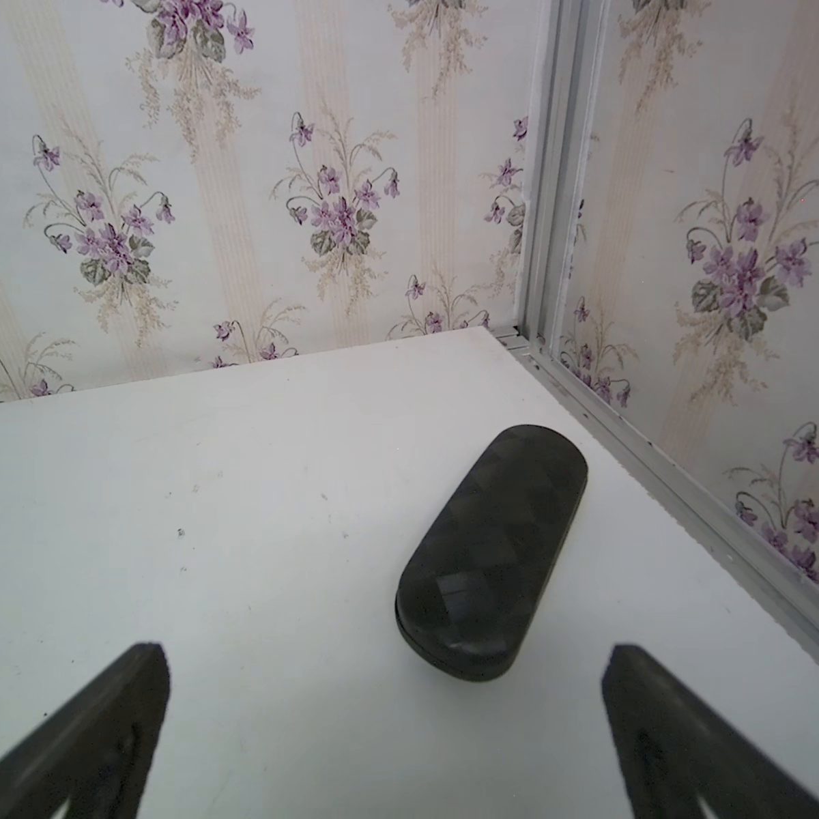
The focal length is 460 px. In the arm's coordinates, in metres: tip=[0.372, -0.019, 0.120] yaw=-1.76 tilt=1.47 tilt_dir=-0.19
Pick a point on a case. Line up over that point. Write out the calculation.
Case: pixel (493, 553)
Spot straight below the gripper: below the picture
Gap right in the picture ~ 0.051 m
Gap up in the picture ~ 0.099 m
Picture right, in the arm's axes = (cos(yaw), sin(yaw)) = (cos(-1.76), sin(-1.76)) = (-0.188, -0.982)
Picture up, in the arm's axes = (-sin(yaw), cos(yaw)) = (0.982, -0.188)
Move = gap right * picture right + gap up * picture up = 0.051 * (-0.188, -0.982) + 0.099 * (0.982, -0.188) = (0.088, -0.069) m
Target = tip + move = (0.372, -0.019) + (0.088, -0.069) = (0.460, -0.088) m
Length of the move = sqrt(0.088**2 + (-0.069)**2) = 0.112 m
Already lined up (within 0.02 m)? 0.112 >= 0.02, so no
